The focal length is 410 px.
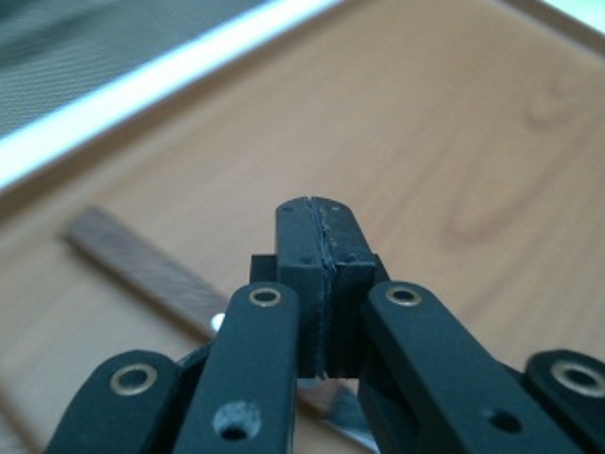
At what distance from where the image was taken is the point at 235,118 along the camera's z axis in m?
0.18

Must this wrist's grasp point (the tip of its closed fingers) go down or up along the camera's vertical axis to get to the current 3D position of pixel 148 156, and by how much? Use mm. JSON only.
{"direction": "up", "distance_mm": 30}

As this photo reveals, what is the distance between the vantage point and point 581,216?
19.9 centimetres

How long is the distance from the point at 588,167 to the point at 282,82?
16.0cm

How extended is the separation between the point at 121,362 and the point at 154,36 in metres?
0.19

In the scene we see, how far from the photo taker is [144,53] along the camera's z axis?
194mm

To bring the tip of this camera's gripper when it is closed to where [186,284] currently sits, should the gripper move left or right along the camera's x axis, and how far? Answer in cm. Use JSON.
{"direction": "left", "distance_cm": 3.9}

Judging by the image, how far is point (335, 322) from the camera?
0.276 ft

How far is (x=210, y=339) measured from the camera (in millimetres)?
127

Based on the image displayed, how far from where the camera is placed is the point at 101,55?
0.19 meters

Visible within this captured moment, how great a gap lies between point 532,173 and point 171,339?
18.3 cm

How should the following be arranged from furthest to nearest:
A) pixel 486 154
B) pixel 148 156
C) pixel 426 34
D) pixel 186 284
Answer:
pixel 426 34 > pixel 486 154 > pixel 148 156 > pixel 186 284

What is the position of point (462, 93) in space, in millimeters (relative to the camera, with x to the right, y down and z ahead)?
(85, -72, 228)

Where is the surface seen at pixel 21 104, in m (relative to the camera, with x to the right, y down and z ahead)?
(-0.117, -0.051, 0.160)

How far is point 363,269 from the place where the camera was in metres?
0.08

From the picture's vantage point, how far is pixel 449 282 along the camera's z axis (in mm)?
162

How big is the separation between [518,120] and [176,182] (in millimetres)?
182

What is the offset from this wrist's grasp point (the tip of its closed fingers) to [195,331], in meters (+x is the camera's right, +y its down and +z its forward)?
(-0.034, 0.031, 0.016)

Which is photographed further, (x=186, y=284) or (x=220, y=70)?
(x=220, y=70)

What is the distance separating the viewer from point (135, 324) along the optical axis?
125 mm

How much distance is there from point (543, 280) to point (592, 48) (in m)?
0.19

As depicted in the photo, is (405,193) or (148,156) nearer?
(148,156)

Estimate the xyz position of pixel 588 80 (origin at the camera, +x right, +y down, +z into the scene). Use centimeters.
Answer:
(17.3, -8.9, 26.3)

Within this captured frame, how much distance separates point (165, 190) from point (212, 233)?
0.084 ft

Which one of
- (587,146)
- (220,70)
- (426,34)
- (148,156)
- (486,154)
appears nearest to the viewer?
(148,156)

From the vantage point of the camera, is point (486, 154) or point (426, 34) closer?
point (486, 154)

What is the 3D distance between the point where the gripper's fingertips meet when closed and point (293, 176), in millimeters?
63
